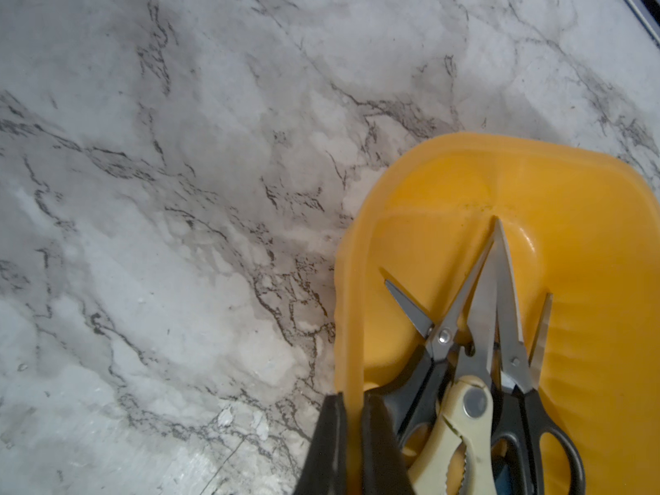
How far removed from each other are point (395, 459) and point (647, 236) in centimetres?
16.3

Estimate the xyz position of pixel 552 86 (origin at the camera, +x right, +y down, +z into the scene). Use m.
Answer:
(0.160, -0.108, 0.190)

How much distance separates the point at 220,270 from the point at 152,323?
3.7 centimetres

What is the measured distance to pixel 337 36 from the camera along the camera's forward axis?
0.520 feet

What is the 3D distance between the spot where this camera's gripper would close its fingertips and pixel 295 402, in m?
0.064

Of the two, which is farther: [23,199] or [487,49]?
[487,49]

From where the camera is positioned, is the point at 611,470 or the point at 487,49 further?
the point at 487,49

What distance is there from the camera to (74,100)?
0.133 m

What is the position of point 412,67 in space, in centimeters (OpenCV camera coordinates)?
(5.1, -10.2, 16.7)

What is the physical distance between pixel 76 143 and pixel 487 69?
231 millimetres

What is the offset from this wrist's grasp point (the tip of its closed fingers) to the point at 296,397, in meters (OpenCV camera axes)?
(-0.024, 0.023, 0.054)

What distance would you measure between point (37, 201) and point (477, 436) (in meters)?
0.218

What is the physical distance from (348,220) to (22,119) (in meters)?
0.148

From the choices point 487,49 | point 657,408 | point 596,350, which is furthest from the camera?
point 487,49

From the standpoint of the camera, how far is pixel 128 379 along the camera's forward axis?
0.438ft

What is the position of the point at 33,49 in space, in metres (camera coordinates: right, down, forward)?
(-0.127, -0.080, 0.131)

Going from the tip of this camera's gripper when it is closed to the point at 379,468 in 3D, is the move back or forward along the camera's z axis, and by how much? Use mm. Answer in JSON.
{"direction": "back", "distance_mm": 29}

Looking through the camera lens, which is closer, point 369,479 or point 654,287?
point 369,479

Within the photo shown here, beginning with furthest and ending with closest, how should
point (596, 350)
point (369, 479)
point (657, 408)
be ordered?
1. point (596, 350)
2. point (657, 408)
3. point (369, 479)

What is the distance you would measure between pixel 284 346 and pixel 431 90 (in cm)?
16.6

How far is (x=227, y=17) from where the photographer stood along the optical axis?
14.7 cm

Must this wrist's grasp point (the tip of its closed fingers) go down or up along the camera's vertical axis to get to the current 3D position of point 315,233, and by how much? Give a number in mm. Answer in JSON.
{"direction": "up", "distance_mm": 59}

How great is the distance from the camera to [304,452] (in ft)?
0.485

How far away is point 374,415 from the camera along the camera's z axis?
0.267ft

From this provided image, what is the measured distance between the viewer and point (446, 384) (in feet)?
0.453

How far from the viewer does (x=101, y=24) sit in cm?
13.6

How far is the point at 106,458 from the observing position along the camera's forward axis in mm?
131
